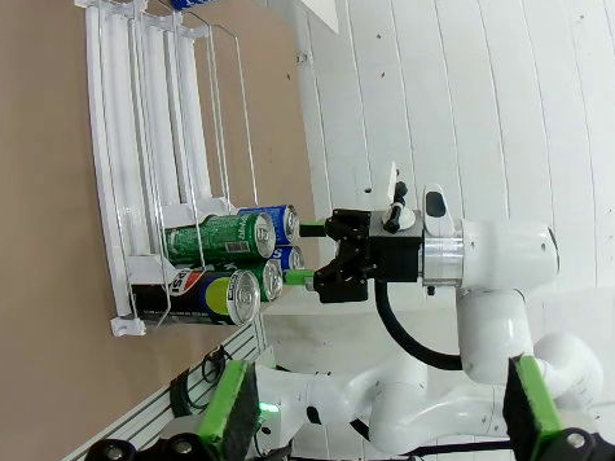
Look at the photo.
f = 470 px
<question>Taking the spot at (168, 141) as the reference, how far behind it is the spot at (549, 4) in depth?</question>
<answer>It's 3.3 ft farther away.</answer>
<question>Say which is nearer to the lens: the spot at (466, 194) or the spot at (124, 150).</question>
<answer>It's the spot at (124, 150).</answer>
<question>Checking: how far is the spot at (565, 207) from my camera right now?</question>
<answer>Roughly 5.5 ft.</answer>
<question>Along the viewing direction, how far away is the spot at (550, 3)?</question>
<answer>I'd estimate 5.2 ft.</answer>
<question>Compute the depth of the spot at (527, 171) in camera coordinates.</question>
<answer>Its depth is about 5.6 ft.</answer>
